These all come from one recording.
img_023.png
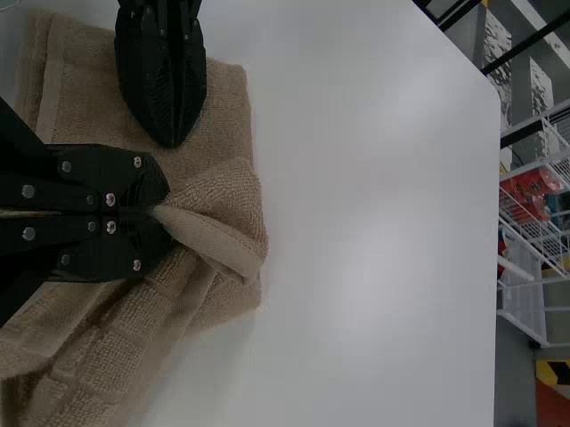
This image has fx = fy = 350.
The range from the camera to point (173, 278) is 22.8 centimetres.
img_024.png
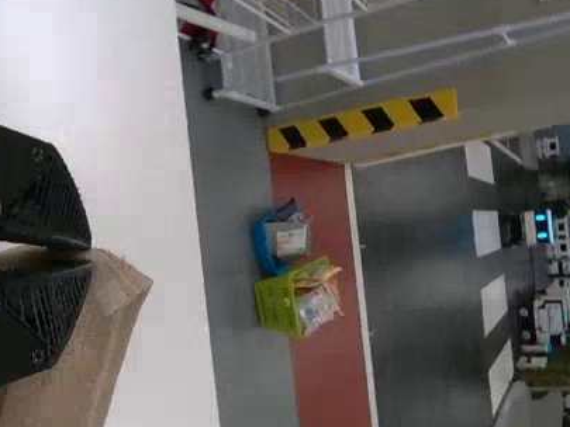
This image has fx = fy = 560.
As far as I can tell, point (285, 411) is 226.4 centimetres from the camera.
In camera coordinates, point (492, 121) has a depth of 229.8 centimetres.
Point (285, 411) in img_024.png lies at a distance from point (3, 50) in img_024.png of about 207.6 centimetres.
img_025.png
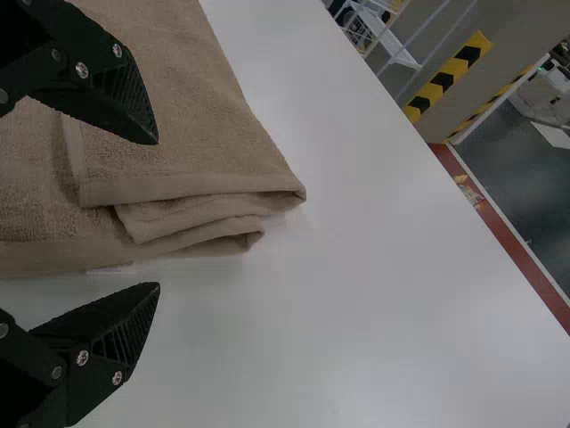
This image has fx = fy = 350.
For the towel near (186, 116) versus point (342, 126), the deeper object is point (342, 126).
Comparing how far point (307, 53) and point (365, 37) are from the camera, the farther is point (365, 37).
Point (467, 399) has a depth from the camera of 28.9 centimetres.
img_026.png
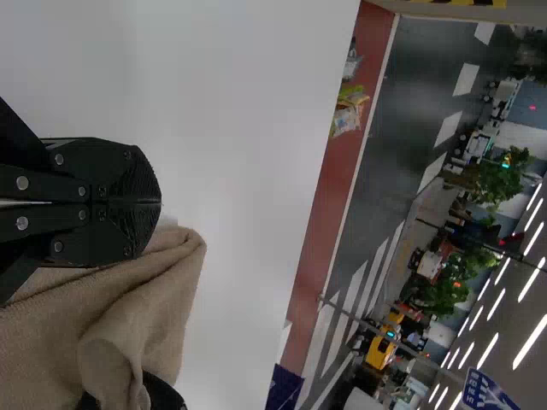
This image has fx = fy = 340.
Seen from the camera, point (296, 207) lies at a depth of 54.8 centimetres.
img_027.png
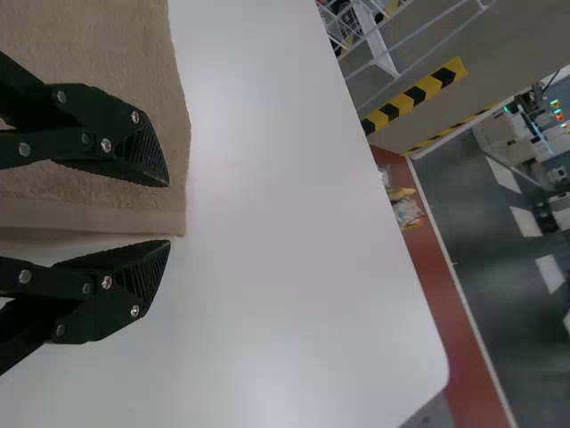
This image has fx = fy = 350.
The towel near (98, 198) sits 23.0 centimetres from the camera.
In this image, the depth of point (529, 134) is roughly 744.2 centimetres.
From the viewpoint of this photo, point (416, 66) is 214.2 centimetres away.
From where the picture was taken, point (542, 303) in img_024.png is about 872.8 centimetres away.
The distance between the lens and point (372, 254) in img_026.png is 518.1 centimetres.
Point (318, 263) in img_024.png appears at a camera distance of 223.0 centimetres.
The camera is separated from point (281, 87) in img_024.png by 235.5 centimetres.
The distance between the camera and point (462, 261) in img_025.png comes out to 41.1 centimetres.
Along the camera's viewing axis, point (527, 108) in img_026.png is 1176.5 centimetres out.
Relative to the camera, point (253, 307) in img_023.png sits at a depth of 28.0 centimetres.
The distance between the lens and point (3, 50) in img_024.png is 43.4 centimetres.
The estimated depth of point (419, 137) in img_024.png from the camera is 249.1 centimetres.
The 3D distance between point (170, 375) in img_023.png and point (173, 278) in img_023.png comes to 7.2 centimetres.
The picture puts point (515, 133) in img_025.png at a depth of 453.2 centimetres.
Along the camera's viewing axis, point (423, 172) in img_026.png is 610.6 centimetres out.
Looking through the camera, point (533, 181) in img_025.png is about 371.6 centimetres away.
